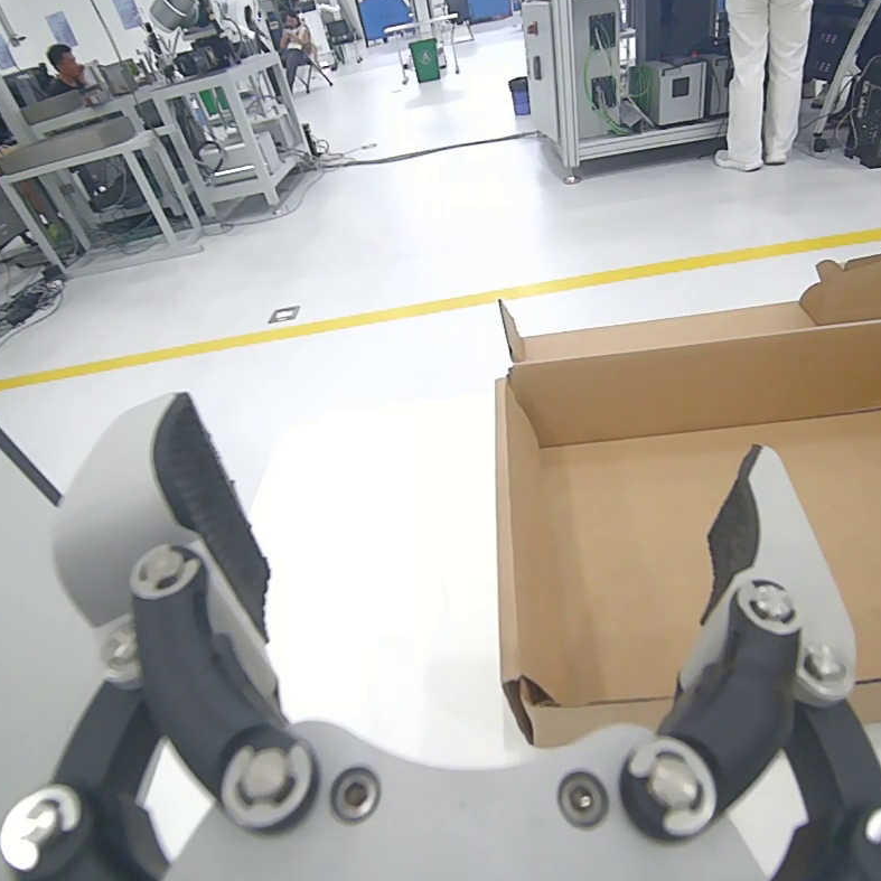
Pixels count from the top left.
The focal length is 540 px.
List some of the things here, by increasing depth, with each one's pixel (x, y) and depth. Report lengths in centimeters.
- green trash bin: [424, 53], 544.2 cm
- black office chair: [340, 34], 585.4 cm

